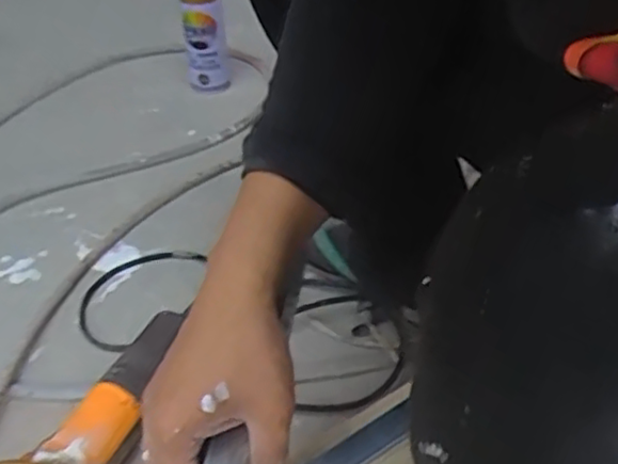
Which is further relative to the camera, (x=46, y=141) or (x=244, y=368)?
(x=46, y=141)

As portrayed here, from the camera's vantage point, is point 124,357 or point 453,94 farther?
point 124,357

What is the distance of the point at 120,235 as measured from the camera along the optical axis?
87.8 centimetres

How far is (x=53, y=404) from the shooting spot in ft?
2.313

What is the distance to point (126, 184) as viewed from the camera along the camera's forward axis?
97.0 centimetres

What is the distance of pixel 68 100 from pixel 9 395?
24.95 inches

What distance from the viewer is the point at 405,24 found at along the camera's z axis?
18.46 inches

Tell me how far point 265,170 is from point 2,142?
74.6 cm

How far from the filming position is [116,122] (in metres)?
1.280

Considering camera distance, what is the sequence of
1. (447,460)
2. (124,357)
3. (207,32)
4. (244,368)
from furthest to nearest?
(207,32) > (124,357) > (244,368) > (447,460)

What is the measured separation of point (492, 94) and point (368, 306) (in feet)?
1.124

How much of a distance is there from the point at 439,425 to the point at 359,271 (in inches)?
23.56

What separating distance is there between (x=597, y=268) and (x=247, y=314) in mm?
296

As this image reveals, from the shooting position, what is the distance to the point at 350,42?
0.463m

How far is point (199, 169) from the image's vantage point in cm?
98.7

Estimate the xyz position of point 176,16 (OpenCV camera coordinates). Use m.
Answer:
(-0.321, -0.523, 1.746)

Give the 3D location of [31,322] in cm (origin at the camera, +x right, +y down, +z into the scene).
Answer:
(-30.9, 10.1, 79.8)

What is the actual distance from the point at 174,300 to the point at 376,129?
0.407 m

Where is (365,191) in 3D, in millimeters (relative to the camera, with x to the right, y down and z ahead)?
(38, -27, 483)

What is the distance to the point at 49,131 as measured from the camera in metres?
1.136

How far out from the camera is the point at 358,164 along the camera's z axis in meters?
0.475

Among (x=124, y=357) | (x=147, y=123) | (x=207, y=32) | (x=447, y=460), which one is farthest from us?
(x=147, y=123)

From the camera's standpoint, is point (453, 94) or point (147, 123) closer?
point (453, 94)
